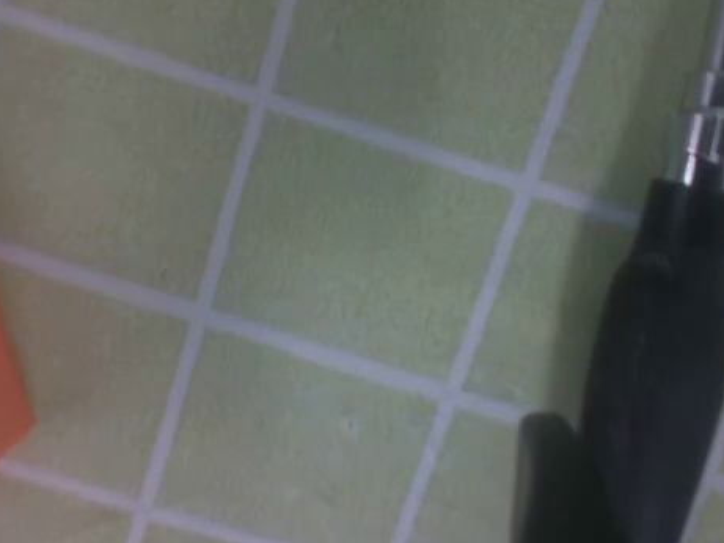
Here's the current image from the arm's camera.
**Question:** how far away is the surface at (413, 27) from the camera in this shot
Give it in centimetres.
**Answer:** roughly 16.2 cm

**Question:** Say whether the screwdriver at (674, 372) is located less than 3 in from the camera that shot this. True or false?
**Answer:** false

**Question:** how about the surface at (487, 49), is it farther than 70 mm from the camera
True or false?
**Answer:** true

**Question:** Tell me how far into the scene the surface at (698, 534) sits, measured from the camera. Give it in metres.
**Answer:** roughly 0.176 m

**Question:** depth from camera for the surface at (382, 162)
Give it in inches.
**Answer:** roughly 6.6 in

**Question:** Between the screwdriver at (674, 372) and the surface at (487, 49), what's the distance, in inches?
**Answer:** roughly 2.5 in

